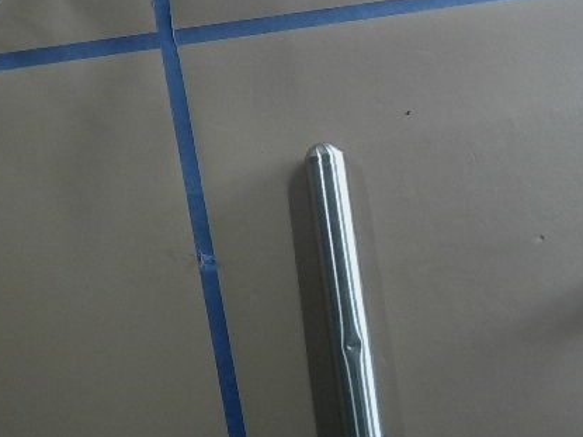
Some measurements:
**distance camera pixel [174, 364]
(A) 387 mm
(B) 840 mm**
A

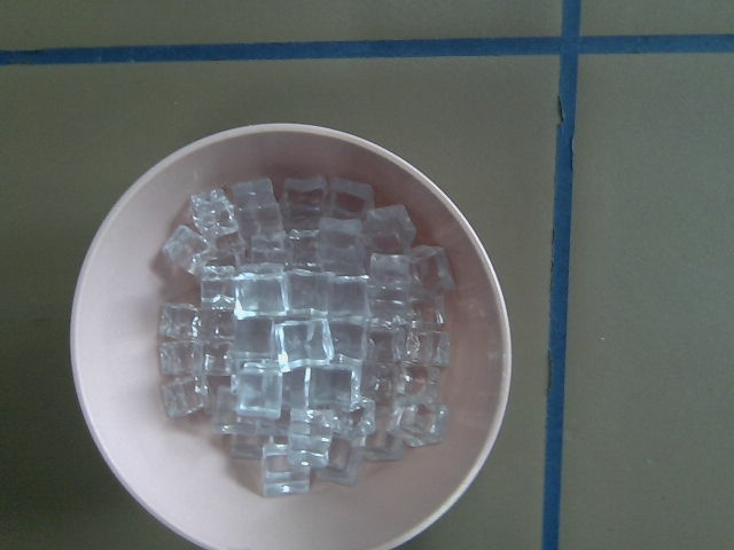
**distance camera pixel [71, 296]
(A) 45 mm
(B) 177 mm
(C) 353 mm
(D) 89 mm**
C

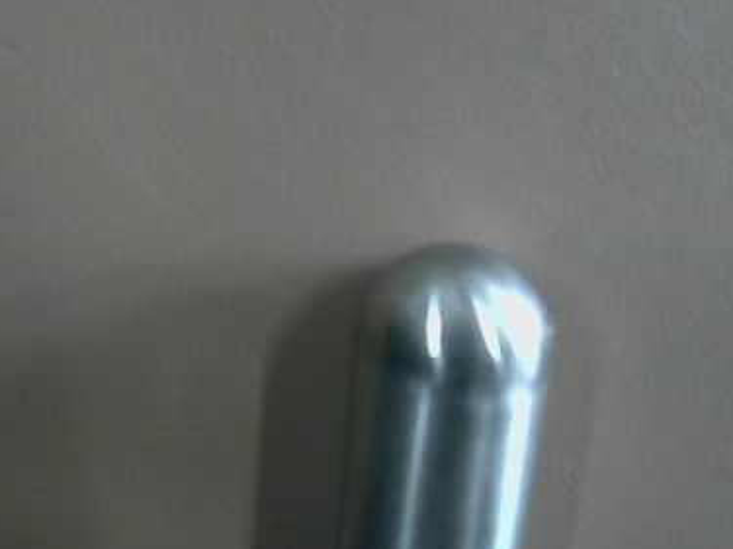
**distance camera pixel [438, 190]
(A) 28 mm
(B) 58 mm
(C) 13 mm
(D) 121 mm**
D

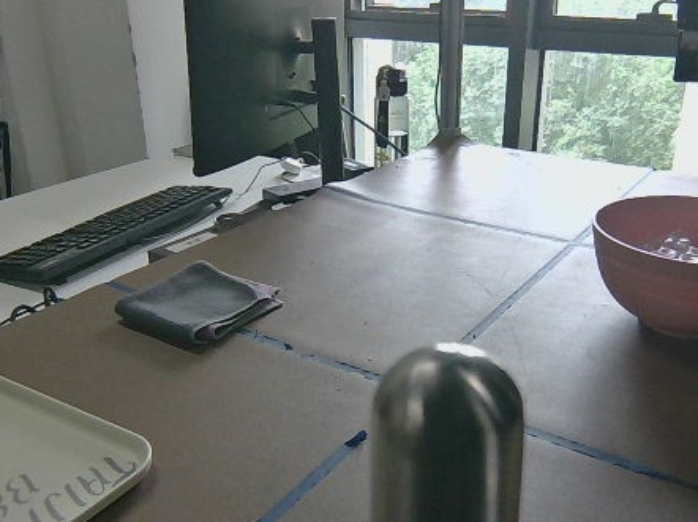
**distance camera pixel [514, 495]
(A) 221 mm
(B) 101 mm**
B

